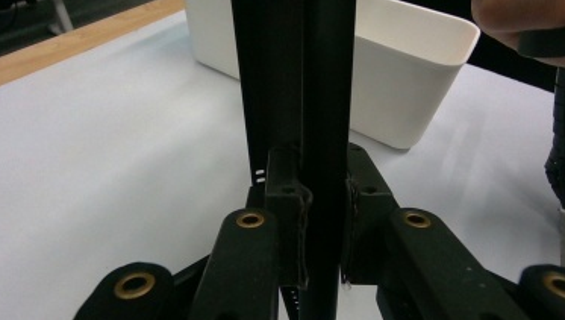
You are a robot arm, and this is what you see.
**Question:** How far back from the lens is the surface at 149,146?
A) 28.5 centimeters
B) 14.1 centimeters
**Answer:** A

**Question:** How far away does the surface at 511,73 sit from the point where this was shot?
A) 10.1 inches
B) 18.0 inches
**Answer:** B

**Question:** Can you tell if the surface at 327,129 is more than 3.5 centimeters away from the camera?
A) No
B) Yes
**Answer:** B

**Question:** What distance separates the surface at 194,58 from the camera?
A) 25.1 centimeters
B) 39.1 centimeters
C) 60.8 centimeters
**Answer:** B

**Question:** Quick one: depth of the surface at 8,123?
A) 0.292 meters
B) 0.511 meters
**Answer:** A

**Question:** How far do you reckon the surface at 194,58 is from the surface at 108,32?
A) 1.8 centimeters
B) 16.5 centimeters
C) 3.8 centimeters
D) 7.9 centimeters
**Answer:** B

